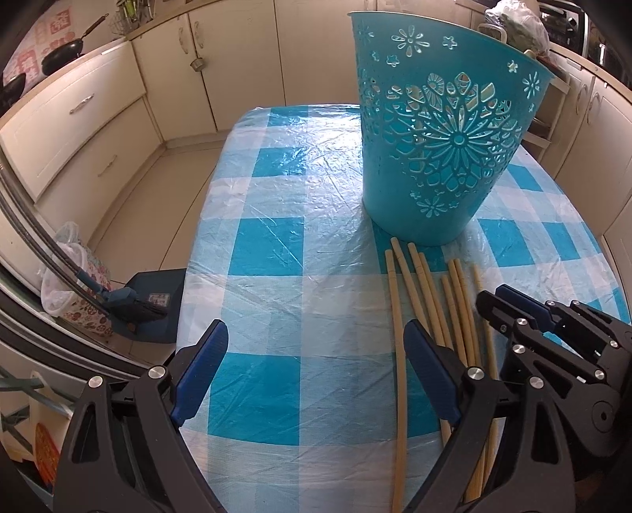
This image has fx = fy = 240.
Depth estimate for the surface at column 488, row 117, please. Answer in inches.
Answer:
3.1 inches
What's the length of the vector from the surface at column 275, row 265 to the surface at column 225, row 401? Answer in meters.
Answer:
0.101 meters
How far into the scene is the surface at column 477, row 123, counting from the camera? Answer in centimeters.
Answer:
8.4 centimeters
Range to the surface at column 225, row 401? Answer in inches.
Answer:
4.8 inches
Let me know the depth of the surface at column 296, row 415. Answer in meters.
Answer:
0.118 meters
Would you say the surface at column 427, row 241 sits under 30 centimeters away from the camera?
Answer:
yes
